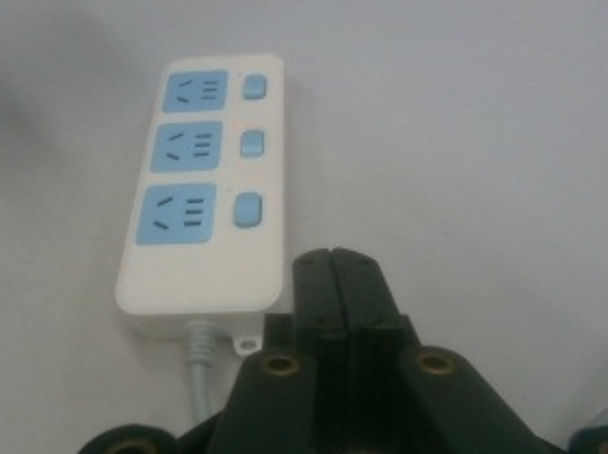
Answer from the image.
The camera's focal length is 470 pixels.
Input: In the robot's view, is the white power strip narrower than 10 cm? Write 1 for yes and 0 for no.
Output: 1
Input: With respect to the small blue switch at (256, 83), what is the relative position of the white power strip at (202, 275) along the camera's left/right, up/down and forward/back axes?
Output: 1.8 cm left, 10.2 cm down and 5.9 cm back
